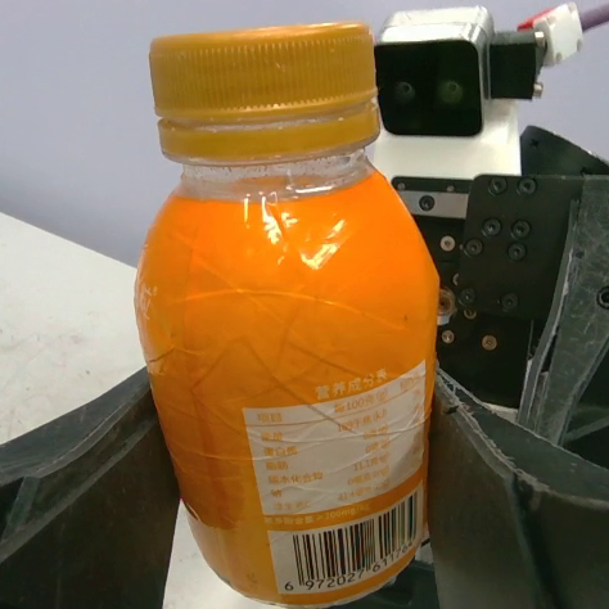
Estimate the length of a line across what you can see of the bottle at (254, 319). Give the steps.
Actual size ≈ 5.5 cm
Endpoints: (139, 329), (435, 306)
Apparent size = √((435 − 139)² + (329 − 306)²) = 297 px
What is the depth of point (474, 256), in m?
0.205
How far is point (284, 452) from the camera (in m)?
0.099
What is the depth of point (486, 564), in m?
0.081
